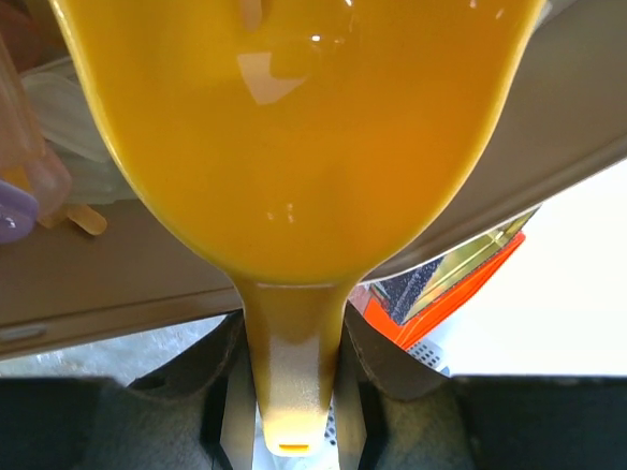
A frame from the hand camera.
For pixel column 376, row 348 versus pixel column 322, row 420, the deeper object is pixel column 322, row 420.
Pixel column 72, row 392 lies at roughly 1.3 in from the camera.
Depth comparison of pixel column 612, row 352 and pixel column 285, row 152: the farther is pixel column 612, row 352.
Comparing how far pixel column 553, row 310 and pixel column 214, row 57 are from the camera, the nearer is pixel column 214, row 57.
